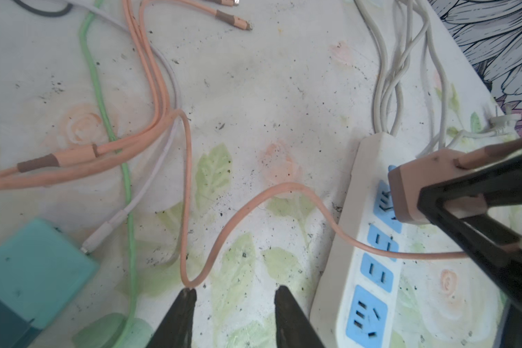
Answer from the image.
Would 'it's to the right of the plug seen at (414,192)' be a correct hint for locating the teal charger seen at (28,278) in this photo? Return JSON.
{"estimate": "no"}

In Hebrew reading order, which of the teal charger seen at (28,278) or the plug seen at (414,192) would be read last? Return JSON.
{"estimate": "the teal charger"}

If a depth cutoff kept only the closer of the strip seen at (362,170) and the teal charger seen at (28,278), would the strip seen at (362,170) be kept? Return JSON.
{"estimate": "no"}

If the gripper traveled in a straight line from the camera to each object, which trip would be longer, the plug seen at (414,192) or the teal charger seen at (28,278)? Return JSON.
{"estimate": "the plug"}

